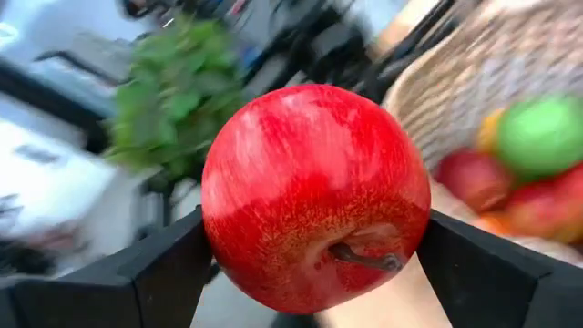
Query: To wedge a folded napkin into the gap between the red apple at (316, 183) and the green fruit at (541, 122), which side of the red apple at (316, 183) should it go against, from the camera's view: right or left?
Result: Right
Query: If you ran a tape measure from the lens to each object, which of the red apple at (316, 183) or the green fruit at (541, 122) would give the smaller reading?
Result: The red apple
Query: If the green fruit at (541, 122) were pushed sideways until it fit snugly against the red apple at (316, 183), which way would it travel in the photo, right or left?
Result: Left
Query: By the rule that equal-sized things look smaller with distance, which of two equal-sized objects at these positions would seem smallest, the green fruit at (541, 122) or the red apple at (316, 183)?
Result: The green fruit
